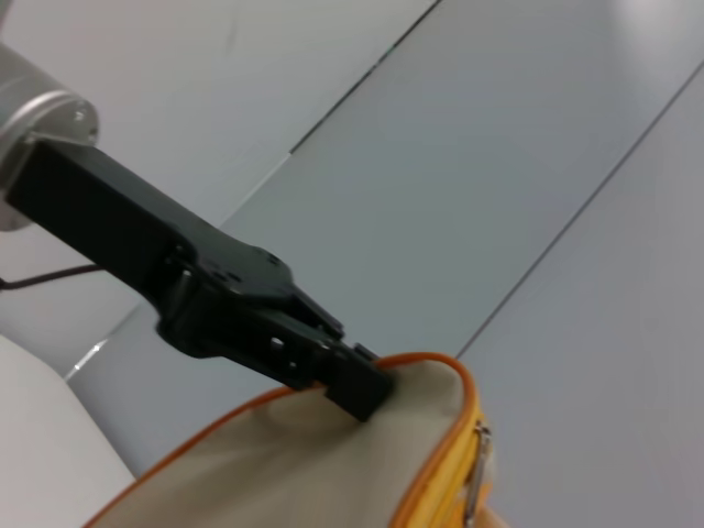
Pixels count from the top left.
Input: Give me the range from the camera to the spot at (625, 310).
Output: About 58.0 centimeters
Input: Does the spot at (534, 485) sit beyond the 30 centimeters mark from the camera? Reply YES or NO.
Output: YES
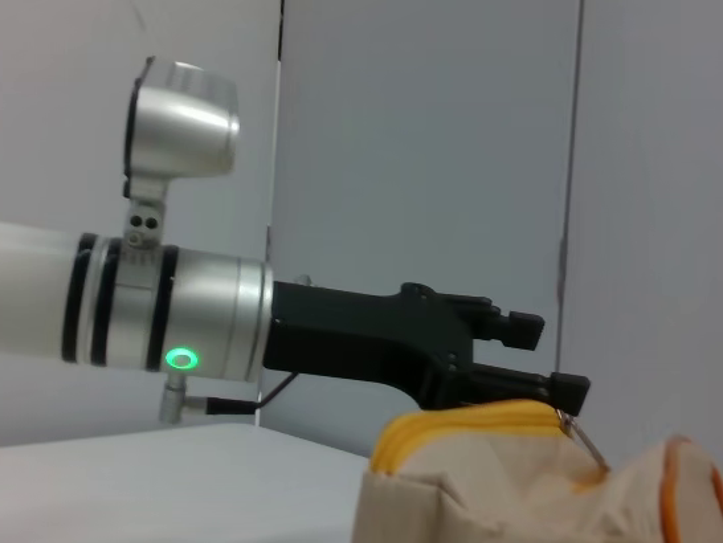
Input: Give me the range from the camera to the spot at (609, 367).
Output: About 60.5 centimeters
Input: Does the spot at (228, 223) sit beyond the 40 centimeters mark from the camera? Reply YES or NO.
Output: YES
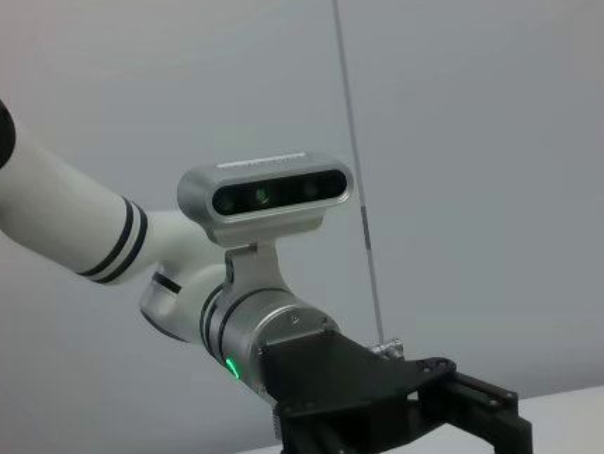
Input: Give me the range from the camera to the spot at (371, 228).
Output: About 83.5 centimeters
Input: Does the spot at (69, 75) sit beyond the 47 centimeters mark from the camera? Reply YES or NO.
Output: YES
